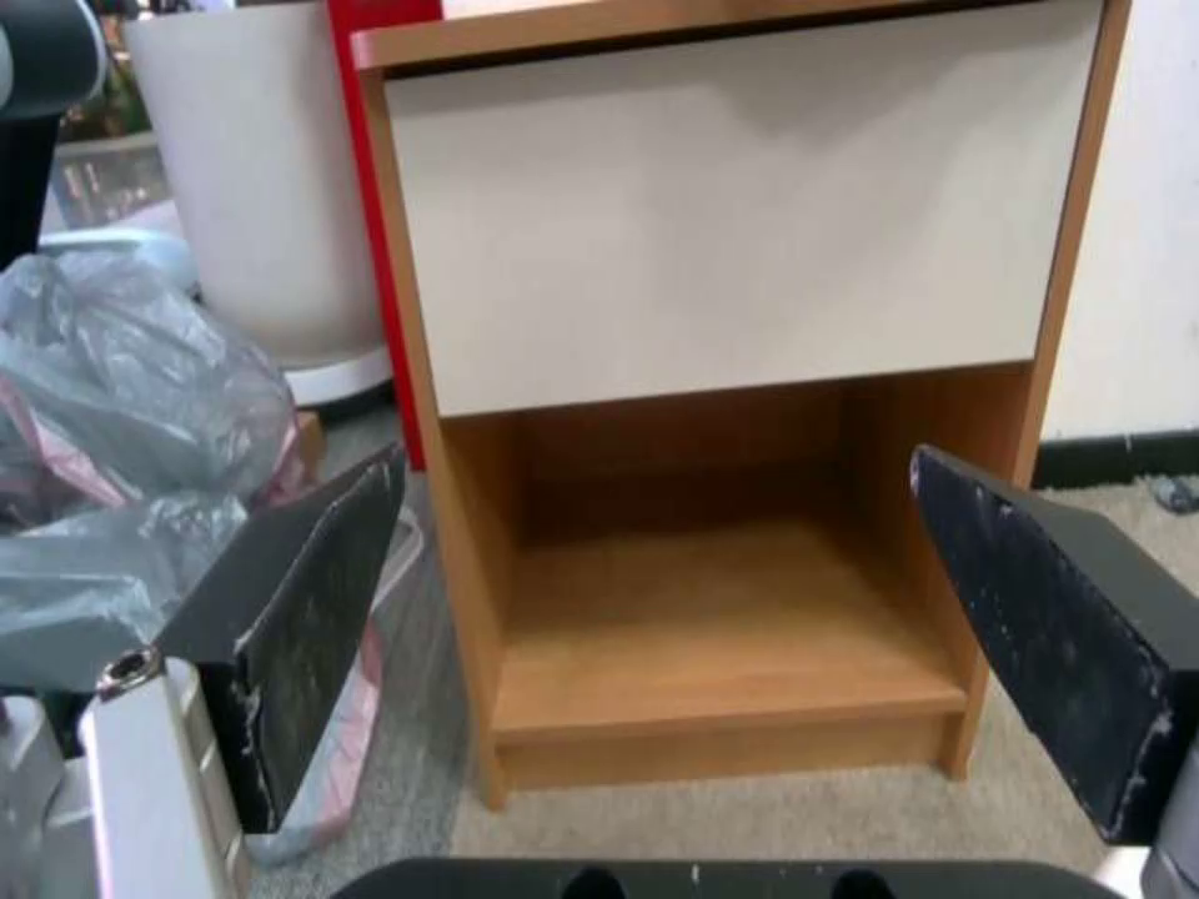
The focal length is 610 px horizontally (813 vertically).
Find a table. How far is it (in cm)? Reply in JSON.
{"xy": [736, 226], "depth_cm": 32.6}
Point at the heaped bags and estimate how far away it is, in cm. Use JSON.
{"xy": [124, 411], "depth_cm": 60.7}
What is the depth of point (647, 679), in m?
0.494
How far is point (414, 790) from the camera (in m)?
0.519
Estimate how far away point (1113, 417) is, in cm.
69.8
